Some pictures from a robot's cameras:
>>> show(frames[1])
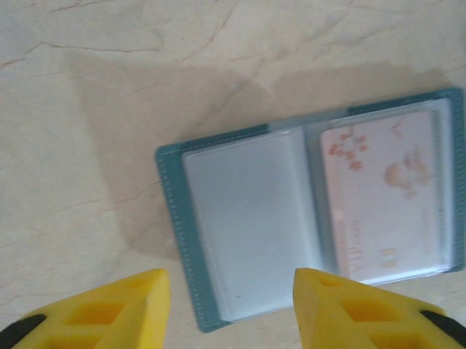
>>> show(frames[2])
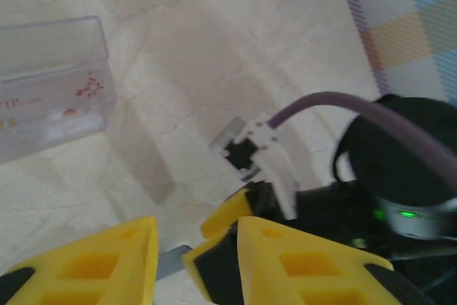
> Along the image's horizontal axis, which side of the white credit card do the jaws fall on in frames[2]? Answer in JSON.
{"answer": "right"}
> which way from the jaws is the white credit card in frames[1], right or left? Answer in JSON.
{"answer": "right"}
